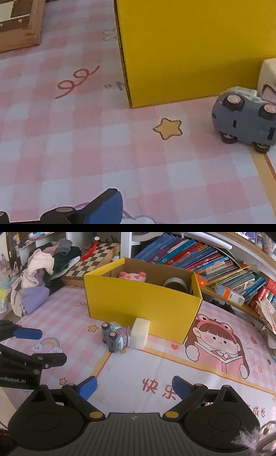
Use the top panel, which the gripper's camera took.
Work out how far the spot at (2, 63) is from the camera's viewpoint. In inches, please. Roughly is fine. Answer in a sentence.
The camera sees the spot at (2, 63) at a depth of 16 in.
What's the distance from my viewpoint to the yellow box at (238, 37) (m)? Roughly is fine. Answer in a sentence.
Looking through the camera, the yellow box at (238, 37) is about 0.25 m away.
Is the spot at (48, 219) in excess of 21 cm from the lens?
no
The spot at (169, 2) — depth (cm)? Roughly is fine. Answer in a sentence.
Along the camera's viewing axis, the spot at (169, 2) is 23 cm out.
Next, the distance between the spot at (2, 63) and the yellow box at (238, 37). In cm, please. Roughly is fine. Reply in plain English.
Straight-line distance, the spot at (2, 63) to the yellow box at (238, 37): 31 cm.
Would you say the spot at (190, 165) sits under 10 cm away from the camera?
no
